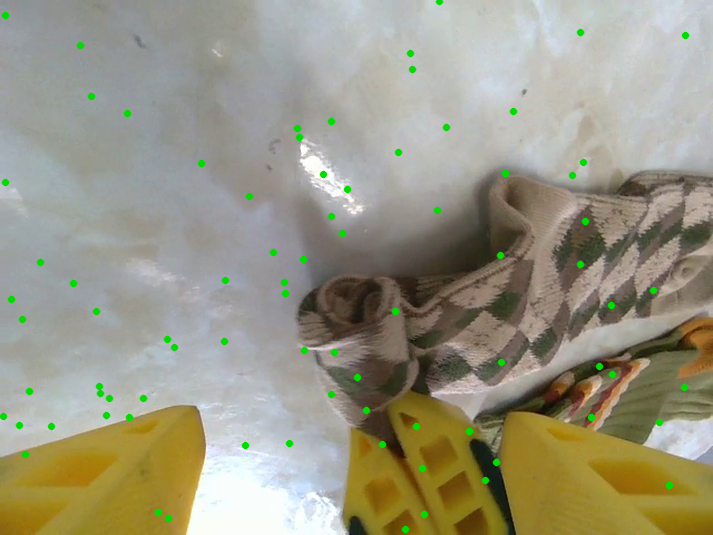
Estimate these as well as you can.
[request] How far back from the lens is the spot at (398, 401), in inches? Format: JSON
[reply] {"answer_in": 5.7}
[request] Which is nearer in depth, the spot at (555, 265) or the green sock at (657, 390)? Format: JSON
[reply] {"answer": "spot at (555, 265)"}
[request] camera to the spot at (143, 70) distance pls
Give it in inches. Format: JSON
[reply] {"answer_in": 3.6}
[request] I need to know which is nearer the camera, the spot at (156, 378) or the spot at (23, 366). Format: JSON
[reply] {"answer": "spot at (23, 366)"}
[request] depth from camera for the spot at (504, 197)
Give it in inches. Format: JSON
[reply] {"answer_in": 5.8}
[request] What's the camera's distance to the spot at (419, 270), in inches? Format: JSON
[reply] {"answer_in": 6.2}
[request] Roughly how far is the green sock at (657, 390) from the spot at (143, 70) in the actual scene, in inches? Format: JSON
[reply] {"answer_in": 14.2}
